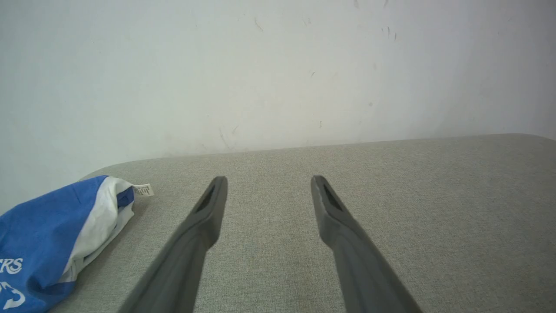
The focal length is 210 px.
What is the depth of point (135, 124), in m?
0.554
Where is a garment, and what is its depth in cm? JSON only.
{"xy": [58, 228], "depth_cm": 22.0}
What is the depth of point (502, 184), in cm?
30.4
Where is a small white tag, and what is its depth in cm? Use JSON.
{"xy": [143, 191], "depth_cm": 32.2}
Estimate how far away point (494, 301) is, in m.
0.182
